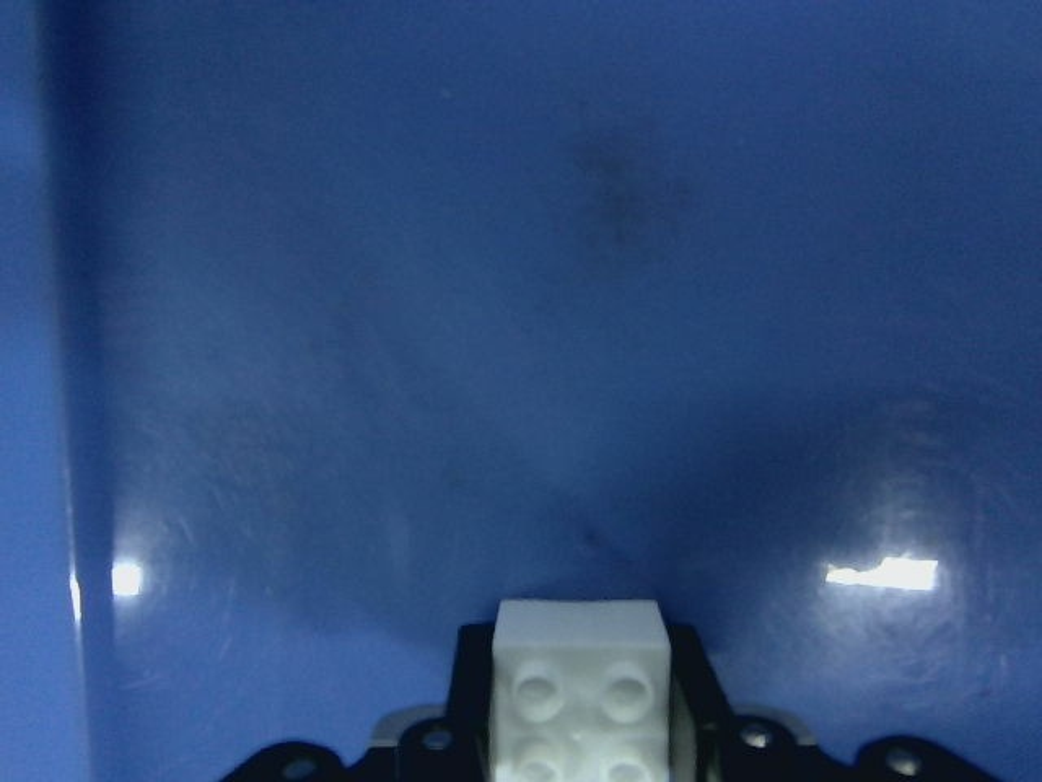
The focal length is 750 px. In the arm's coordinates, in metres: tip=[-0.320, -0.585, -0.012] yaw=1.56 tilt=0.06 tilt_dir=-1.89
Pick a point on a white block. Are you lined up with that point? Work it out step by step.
White block: at (582, 685)
Going straight down, the gripper lands at: (583, 665)
Gap right in the image ≈ -0.001 m
Gap up in the image ≈ 0.010 m, after correcting for the viewing angle (in raw pixels, the point is below the landing spot)
Image right, in the arm's axes = (cos(yaw), sin(yaw)) = (cos(1.56), sin(1.56)) = (0.011, 1.000)
Image up, in the arm's axes = (-sin(yaw), cos(yaw)) = (-1.000, 0.011)
Move = gap right × image right + gap up × image up = -0.001 × (0.011, 1.000) + 0.010 × (-1.000, 0.011) = (-0.010, -0.001) m
New position = tip + move = (-0.320, -0.585) + (-0.010, -0.001) = (-0.330, -0.586) m
Distance to move = √((-0.010)² + (-0.001)²) = 0.010 m
Lined up (within 0.02 m)? 0.010 < 0.02, so yes
